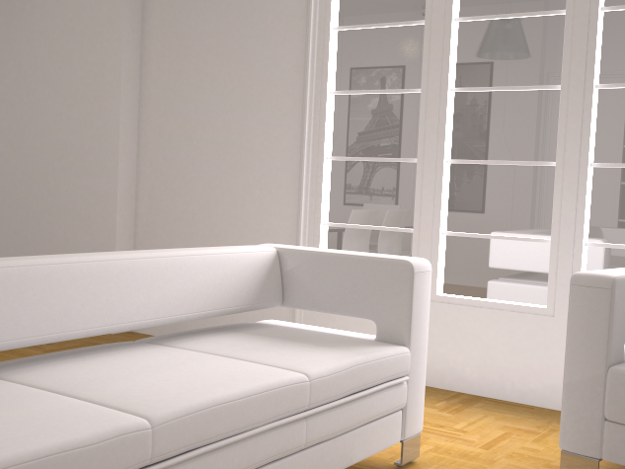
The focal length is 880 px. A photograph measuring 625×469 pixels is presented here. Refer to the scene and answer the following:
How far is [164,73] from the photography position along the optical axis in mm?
6107

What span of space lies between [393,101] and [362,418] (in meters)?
2.51

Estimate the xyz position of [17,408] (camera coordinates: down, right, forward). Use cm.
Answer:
(44, -76, 221)

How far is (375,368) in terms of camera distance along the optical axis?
3.23m

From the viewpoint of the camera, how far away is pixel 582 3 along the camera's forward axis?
4.57 metres

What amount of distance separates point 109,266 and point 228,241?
2.89 m

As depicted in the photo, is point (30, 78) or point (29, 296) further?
point (30, 78)

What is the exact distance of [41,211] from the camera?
258 inches

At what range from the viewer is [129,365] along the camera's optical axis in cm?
277

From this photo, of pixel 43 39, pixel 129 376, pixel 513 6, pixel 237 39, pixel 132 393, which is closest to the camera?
pixel 132 393

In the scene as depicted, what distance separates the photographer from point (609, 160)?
456 cm

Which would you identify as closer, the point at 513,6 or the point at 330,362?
the point at 330,362

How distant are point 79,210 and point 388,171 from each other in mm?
2431

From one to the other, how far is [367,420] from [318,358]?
0.35 m

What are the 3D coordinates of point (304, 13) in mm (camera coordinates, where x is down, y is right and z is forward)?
(-1381, -51, 5473)

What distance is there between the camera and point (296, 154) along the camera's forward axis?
18.1ft

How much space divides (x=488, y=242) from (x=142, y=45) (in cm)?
290

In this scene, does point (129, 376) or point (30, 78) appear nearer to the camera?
point (129, 376)

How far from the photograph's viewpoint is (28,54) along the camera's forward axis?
21.7 feet

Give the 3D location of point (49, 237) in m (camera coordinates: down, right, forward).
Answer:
(0.02, -1.98, 6.52)

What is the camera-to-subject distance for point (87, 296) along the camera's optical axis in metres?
2.85

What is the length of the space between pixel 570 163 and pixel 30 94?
161 inches

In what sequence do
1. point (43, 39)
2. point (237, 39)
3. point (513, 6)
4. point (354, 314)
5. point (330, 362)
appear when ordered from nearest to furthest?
point (330, 362), point (354, 314), point (513, 6), point (237, 39), point (43, 39)
